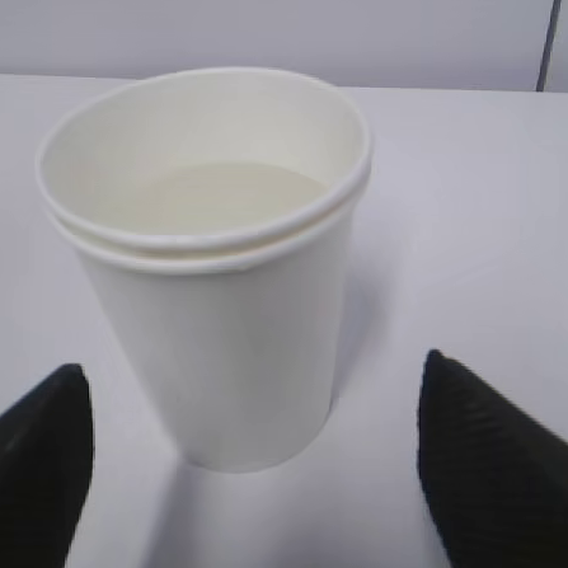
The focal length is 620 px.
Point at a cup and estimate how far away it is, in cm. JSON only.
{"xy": [234, 270], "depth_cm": 12.0}
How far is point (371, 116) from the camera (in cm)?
32.9
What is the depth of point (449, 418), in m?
0.106
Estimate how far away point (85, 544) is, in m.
0.166
